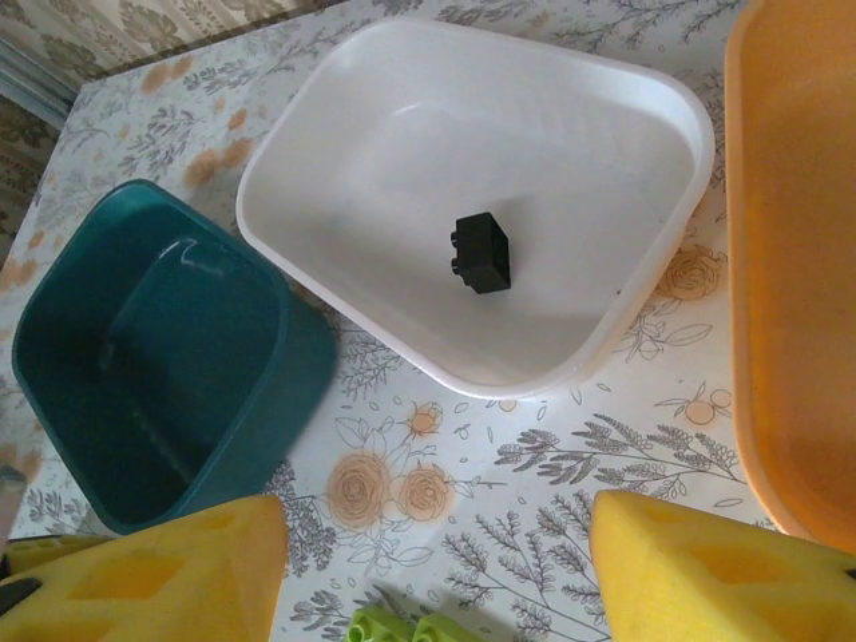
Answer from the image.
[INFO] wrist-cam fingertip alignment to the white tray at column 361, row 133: Left: 4.8 cm; up: 3.7 cm.
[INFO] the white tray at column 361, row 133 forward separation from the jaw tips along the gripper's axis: 31.5 cm.
